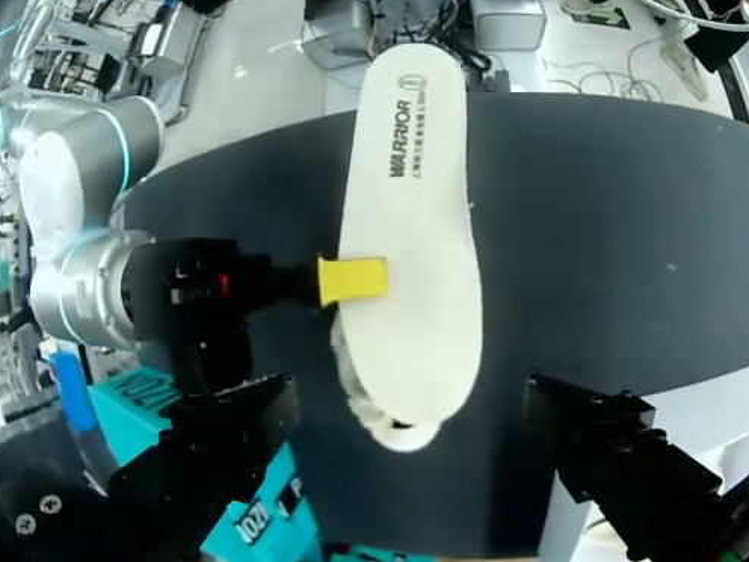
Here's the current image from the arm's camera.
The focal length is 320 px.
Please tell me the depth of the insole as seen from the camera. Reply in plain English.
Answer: The depth is 7.0 in.
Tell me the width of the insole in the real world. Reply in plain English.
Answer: 3.0 in, roughly.
